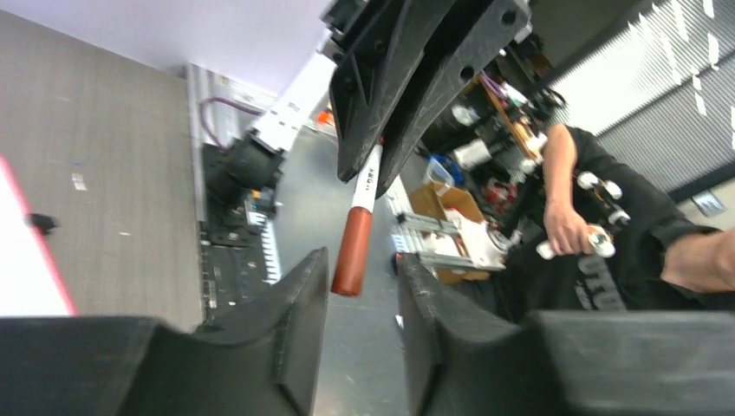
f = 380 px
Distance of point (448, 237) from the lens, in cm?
110.0

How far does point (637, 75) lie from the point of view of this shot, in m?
3.889

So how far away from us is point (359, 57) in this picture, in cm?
21.2

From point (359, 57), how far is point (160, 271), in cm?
43.1

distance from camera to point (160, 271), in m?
0.500

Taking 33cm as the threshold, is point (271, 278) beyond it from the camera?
Yes.

